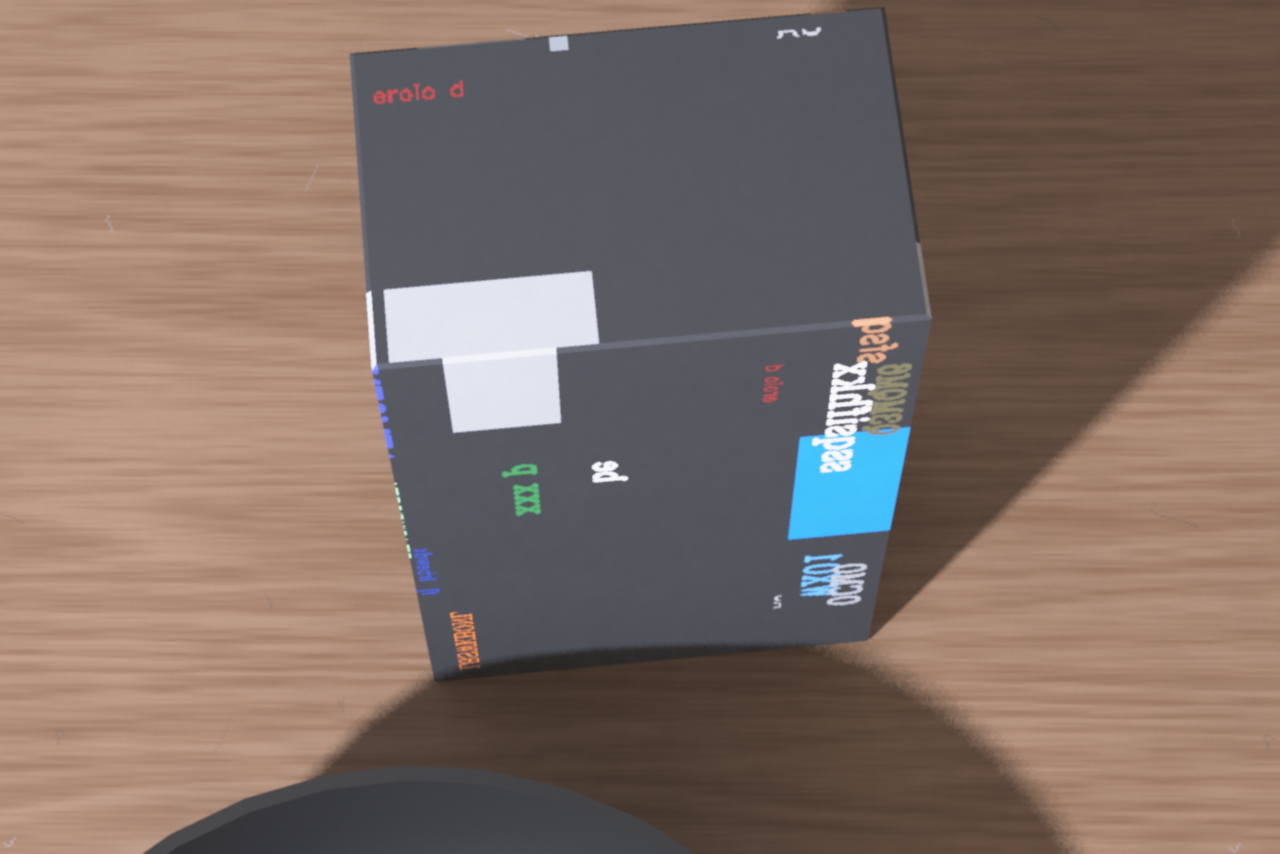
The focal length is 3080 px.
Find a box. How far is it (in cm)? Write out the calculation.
Pixel: (642, 334)
Edges: (372, 369), (931, 320)
Apparent span = sqrt((931 - 372)**2 + (369 - 320)**2) = 561 px
True span ~ 9.4 cm
Depth = focal length * true span / apparent span = 3080 * 9.4 / 561 = 51.6 cm
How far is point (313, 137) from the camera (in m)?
0.721
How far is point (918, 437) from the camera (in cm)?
69.0
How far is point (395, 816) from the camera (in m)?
0.615
